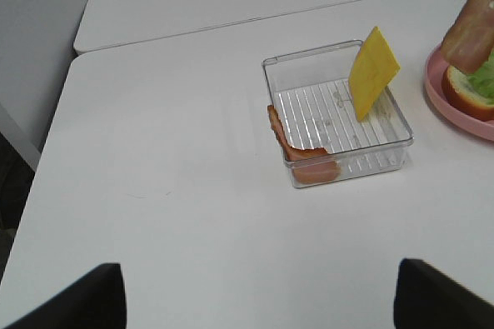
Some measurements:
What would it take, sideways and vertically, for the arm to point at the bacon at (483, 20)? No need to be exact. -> Needs 9in to the right and 3in up to point at the bacon at (483, 20).
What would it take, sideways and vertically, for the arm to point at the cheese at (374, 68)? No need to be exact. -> Needs 6in to the right and 1in up to point at the cheese at (374, 68).
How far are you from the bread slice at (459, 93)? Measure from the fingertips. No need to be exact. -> Roughly 17in.
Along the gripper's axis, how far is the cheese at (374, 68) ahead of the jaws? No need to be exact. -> 16in ahead.
